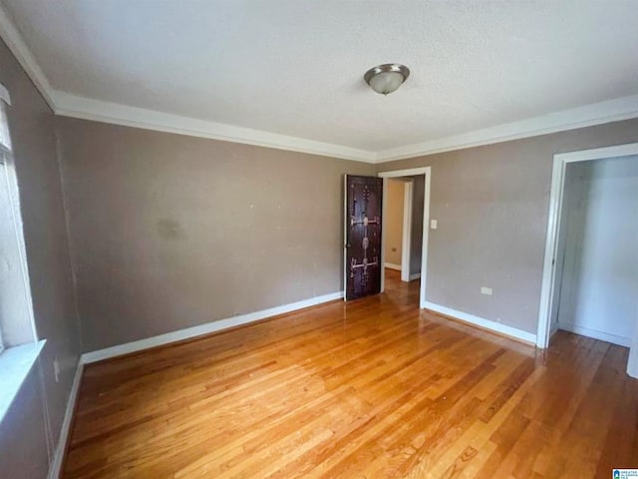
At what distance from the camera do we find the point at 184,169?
282 cm

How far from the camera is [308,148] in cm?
365

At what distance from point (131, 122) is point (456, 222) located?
378 cm

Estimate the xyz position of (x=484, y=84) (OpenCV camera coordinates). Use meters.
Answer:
(1.23, -1.15, 1.98)

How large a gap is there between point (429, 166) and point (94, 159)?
3.79 meters

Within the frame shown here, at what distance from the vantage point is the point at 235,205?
3.17 meters

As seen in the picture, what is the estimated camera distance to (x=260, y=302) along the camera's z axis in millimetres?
3475

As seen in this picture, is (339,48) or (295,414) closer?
(339,48)

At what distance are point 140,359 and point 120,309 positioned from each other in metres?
0.52

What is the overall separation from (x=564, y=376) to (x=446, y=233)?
6.11 feet

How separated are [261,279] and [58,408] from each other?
209 centimetres

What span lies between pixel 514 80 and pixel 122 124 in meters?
3.27

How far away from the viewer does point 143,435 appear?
171cm

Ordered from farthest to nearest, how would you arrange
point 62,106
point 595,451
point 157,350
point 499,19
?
point 157,350
point 62,106
point 595,451
point 499,19

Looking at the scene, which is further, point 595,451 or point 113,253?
point 113,253

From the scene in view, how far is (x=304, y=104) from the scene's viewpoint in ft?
7.76

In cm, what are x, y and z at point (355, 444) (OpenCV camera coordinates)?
(22, 126, 164)

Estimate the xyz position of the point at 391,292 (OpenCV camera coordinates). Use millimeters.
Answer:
(1267, 935, 4691)

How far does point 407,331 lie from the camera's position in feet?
10.4

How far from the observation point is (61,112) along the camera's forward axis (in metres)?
2.22

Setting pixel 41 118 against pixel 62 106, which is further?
pixel 62 106

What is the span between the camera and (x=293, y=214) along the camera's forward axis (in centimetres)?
366

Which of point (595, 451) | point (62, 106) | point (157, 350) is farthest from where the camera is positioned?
point (157, 350)
